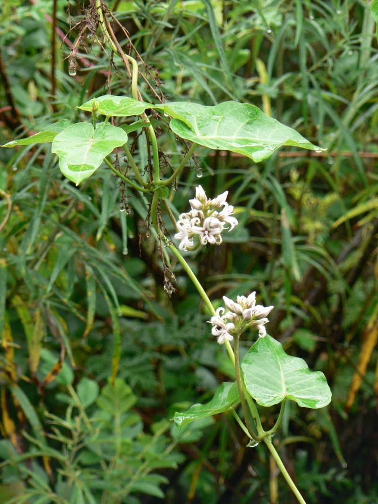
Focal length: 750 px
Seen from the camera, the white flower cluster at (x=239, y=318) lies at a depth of 42.7cm.
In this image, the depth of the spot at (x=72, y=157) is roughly 38.4cm.
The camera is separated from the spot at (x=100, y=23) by 47.4cm.
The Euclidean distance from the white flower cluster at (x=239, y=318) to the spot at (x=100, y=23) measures 20.8cm.
